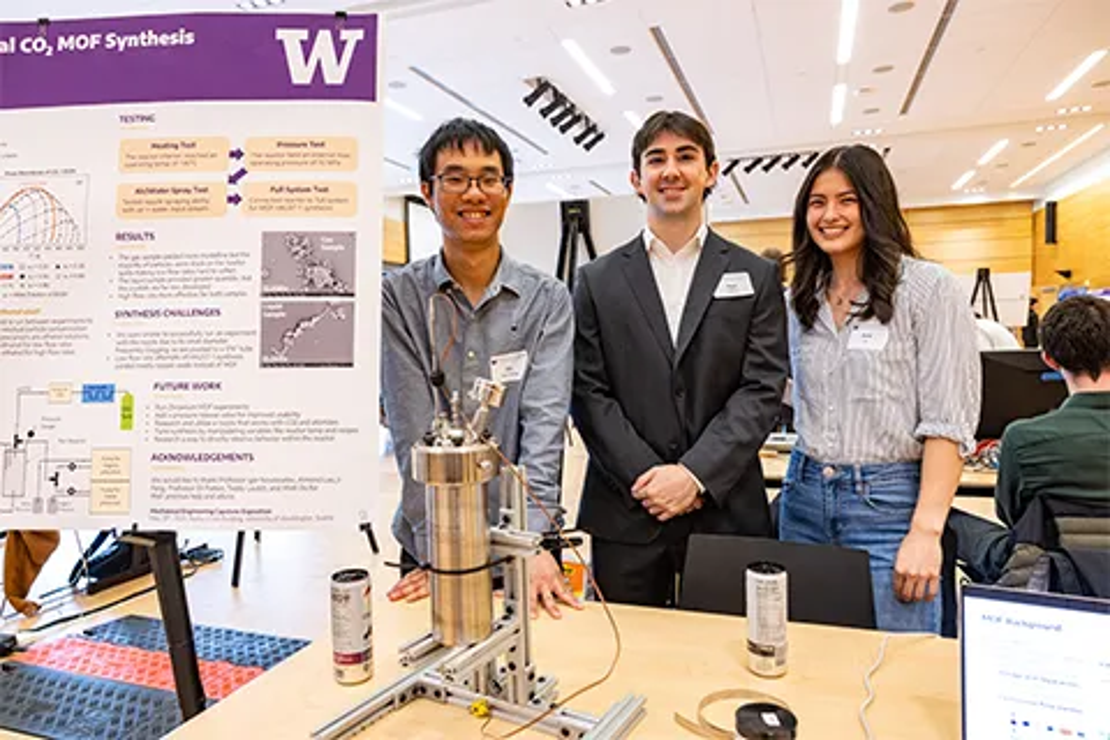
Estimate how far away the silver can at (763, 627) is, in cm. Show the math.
Endpoints: (767, 561), (766, 678)
Physical size ~ 19.1 cm
Size in pixels = sqrt((767 - 766)**2 + (678 - 561)**2) = 117 px
Focal length ~ 680 px
Depth = focal length * physical size / size in pixels = 680 * 19.1 / 117 = 111.0 cm
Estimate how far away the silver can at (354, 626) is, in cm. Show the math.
Endpoints: (350, 567), (353, 685)
Physical size ~ 19.6 cm
Size in pixels = sqrt((353 - 350)**2 + (685 - 567)**2) = 118 px
Depth = focal length * physical size / size in pixels = 680 * 19.6 / 118 = 112.9 cm
